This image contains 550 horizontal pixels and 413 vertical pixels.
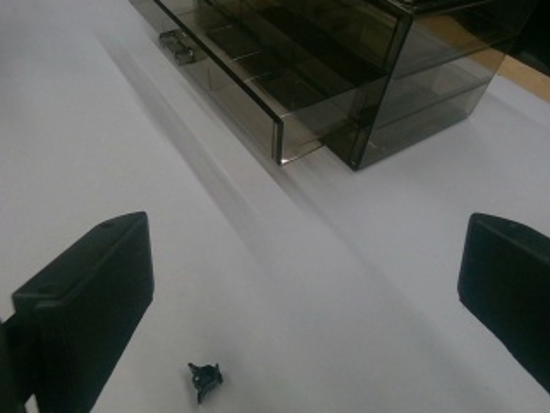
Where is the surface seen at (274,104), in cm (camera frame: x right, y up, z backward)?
(-0.1, 7.8, -28.5)

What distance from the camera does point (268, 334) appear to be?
17.9 cm

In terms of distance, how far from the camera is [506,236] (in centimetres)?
8.3

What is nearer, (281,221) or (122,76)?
(281,221)

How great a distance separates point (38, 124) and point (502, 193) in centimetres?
32.7

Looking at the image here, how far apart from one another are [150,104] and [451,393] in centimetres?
26.6

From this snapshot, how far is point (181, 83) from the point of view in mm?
305

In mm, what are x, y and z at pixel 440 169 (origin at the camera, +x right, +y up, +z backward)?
(119, 27, -272)

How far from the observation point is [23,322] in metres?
0.057

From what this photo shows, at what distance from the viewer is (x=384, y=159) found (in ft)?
0.890

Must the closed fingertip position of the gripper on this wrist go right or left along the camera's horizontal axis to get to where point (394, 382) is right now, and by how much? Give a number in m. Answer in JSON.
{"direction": "right", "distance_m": 0.049}

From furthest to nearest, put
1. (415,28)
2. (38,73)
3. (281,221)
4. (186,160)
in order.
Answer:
(38,73), (186,160), (281,221), (415,28)

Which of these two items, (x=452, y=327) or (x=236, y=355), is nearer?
(x=236, y=355)

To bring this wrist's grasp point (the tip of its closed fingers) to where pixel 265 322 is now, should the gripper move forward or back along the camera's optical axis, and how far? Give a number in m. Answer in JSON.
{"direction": "forward", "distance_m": 0.070}

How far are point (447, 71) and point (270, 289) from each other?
17.6cm

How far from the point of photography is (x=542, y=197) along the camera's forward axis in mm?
265

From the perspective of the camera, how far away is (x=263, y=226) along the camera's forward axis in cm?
22.1

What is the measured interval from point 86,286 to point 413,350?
0.166 meters

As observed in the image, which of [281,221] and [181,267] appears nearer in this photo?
[181,267]

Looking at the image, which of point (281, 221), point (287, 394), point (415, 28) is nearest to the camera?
point (287, 394)

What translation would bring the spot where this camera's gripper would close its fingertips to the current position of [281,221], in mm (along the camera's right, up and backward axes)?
(-2, -2, -112)

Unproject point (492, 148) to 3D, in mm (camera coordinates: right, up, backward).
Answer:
(169, 45, -295)

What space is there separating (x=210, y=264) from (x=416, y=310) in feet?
0.365

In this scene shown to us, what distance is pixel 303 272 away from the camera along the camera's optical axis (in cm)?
20.4

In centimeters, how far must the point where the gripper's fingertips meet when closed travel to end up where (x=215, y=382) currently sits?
9.0

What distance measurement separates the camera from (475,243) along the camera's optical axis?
92mm

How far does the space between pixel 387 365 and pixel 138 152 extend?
19.7cm
